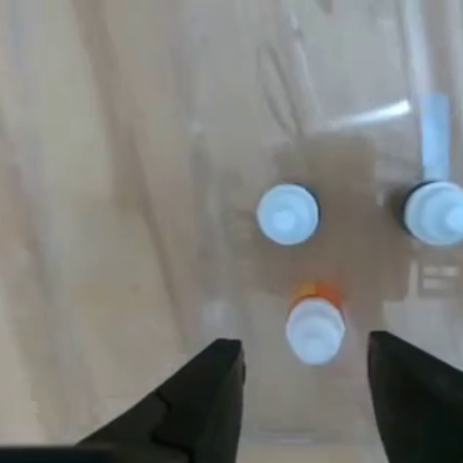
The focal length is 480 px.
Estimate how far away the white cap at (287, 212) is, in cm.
16.0
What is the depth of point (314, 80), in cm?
16.9
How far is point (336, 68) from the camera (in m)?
0.168
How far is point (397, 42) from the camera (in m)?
0.163
